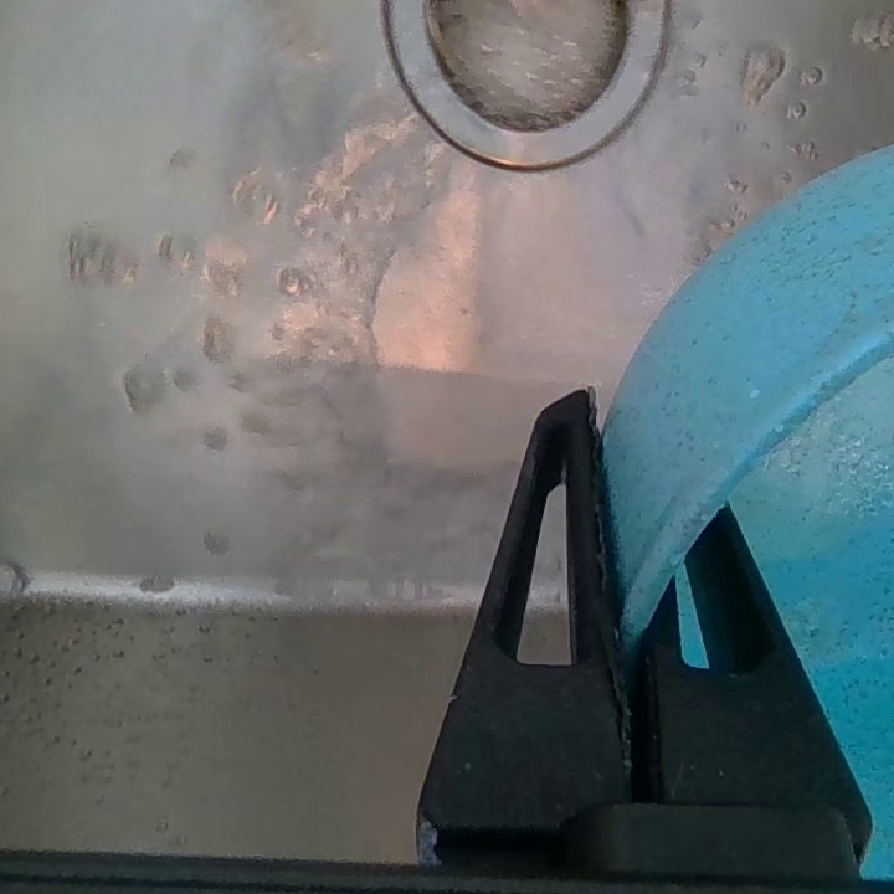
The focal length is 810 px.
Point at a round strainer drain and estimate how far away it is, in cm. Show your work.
Location: (524, 72)
Opposite edges: (404, 84), (651, 84)
Span in pixels = 651 - 404 = 247 px
Real span ~ 10.4 cm
Distance = focal length * real span / span in pixels = 810 * 10.4 / 247 = 34.1 cm
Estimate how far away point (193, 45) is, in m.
0.288
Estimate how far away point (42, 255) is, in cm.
30.0
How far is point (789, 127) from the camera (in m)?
0.359
